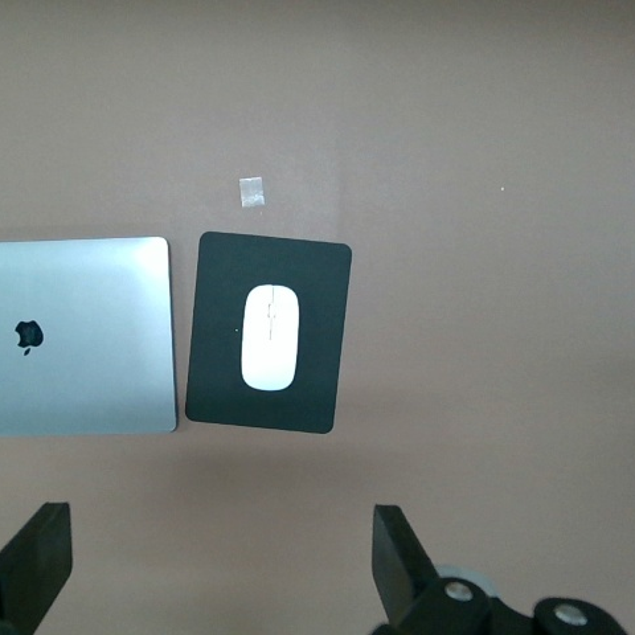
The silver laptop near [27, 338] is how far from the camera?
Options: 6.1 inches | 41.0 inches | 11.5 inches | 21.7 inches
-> 21.7 inches
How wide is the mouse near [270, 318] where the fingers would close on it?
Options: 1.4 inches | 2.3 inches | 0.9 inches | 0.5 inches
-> 2.3 inches
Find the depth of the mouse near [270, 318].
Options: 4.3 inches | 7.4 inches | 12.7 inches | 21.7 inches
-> 21.7 inches
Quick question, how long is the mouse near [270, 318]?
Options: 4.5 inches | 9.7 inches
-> 4.5 inches
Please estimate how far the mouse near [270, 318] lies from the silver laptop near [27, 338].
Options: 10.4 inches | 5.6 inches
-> 10.4 inches
